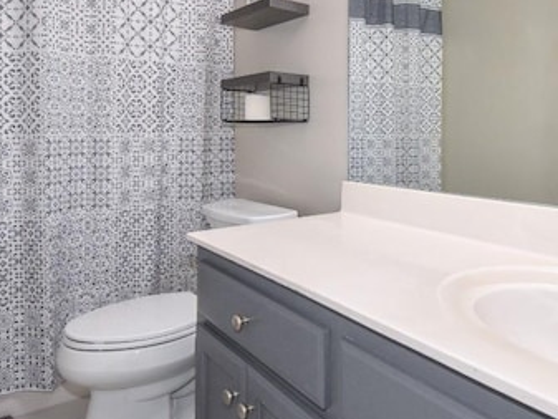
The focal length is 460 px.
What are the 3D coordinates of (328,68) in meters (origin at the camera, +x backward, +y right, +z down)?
(-1.57, 0.18, -0.50)

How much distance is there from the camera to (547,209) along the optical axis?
96cm

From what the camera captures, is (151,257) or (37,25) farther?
(151,257)

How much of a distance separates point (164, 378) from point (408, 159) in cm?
104

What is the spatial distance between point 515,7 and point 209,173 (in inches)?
58.6

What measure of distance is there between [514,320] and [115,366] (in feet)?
3.78

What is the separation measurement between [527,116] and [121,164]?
1.53 metres

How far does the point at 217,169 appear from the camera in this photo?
218cm

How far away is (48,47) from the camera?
5.75ft

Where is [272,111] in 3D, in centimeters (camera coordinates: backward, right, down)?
(-184, -2, -40)

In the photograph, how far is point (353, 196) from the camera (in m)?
1.47

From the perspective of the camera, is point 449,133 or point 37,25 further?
point 37,25

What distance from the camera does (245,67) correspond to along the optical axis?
205 cm

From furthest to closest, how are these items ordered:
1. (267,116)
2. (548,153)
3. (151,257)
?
(151,257)
(267,116)
(548,153)

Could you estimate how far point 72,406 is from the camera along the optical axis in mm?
2072

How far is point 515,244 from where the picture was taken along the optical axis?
103cm

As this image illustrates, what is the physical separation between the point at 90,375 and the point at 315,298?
3.20ft

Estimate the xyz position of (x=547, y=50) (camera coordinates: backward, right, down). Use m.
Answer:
(-0.95, 0.61, -0.36)

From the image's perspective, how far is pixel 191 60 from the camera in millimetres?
2015

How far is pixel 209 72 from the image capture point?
2.09m

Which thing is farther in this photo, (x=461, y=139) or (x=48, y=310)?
(x=48, y=310)

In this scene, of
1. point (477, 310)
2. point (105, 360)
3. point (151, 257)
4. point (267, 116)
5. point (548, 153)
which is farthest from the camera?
point (151, 257)

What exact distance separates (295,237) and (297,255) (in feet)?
0.57
